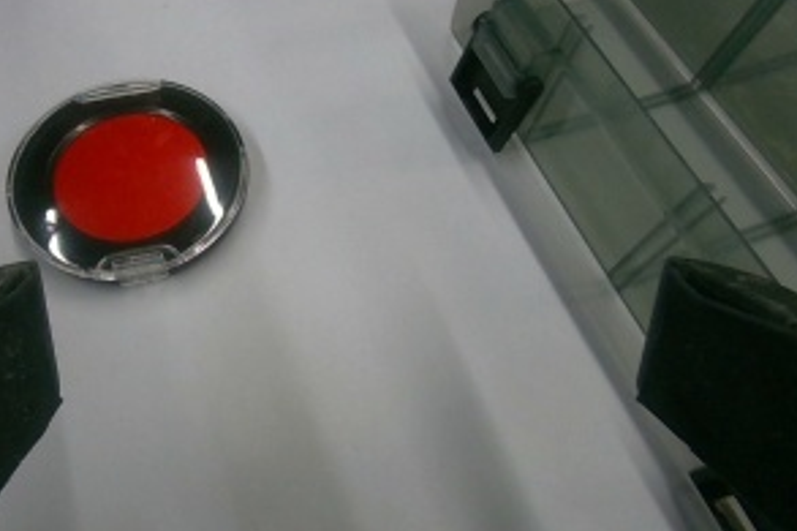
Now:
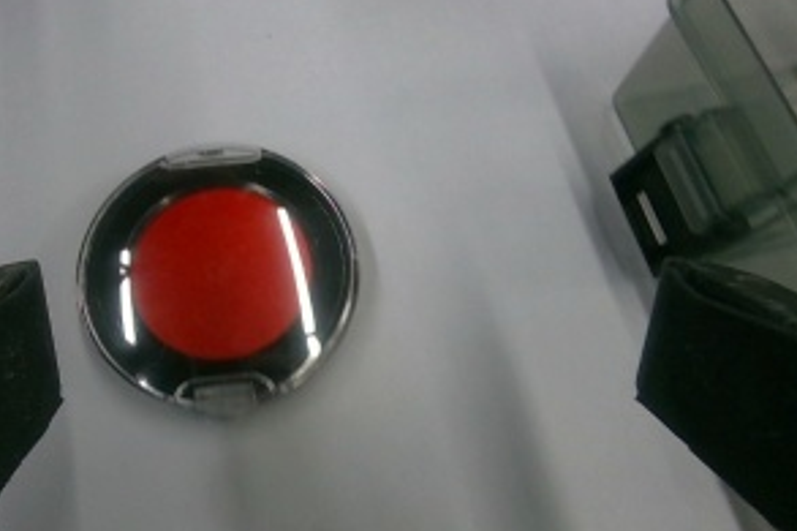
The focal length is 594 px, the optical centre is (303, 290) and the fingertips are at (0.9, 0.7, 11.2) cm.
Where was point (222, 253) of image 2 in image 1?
[132, 161]
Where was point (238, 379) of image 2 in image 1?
[149, 250]
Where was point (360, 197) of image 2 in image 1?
[249, 115]
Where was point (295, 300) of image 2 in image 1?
[197, 188]
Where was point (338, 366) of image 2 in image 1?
[239, 240]
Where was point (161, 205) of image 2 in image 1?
[77, 131]
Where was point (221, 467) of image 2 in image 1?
[145, 335]
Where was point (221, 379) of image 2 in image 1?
[135, 252]
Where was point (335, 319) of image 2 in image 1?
[233, 196]
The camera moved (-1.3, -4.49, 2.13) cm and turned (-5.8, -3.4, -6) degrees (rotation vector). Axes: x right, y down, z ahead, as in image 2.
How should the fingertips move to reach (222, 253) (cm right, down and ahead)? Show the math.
Same point in image 1: (132, 161)
Lens distortion: small
With the camera's turn undone = (132, 161) rotated by (5.8, 3.4, 6) degrees = (183, 83)
Parallax in y = 83 − 253 = -170 px
Pixels from centre = 83 − 290 = -207 px
Depth = (focal length × move down − pixels from centre × move ahead) / parallax = (594 × (-4.49) − (-207) × 2.13) / (-170) = (-2667.06 − (-440.91)) / (-170) = -2226.15 / (-170) = 13.1 cm
Right of the camera = (x − centre x) × depth / focal length = (222 − 303) × 13.1 / 594 = -1.8 cm
Down from the camera = (y − centre y) × depth / focal length = (253 − 290) × 13.1 / 594 = -0.8 cm
Offset = (right, down, depth) − fingertips = (-1.8, -0.8, 13.1) − (0.9, 0.7, 11.2) = (-2.7, -1.5, 1.9) cm
Between the fingers? no
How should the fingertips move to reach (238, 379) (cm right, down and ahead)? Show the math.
Same point in image 1: (149, 250)
Lens distortion: small
With the camera's turn undone = (149, 250) rotated by (5.8, 3.4, 6) degrees = (192, 176)
Parallax in y = 176 − 379 = -203 px
Pixels from centre = 176 − 290 = -114 px
Depth = (focal length × move down − pixels from centre × move ahead) / parallax = (594 × (-4.49) − (-114) × 2.13) / (-203) = (-2667.06 − (-242.82)) / (-203) = -2424.24 / (-203) = 11.9 cm
Right of the camera = (x − centre x) × depth / focal length = (238 − 303) × 11.9 / 594 = -1.3 cm
Down from the camera = (y − centre y) × depth / focal length = (379 − 290) × 11.9 / 594 = 1.8 cm
Offset = (right, down, depth) − fingertips = (-1.3, 1.8, 11.9) − (0.9, 0.7, 11.2) = (-2.2, 1.1, 0.7) cm
Between the fingers? maybe
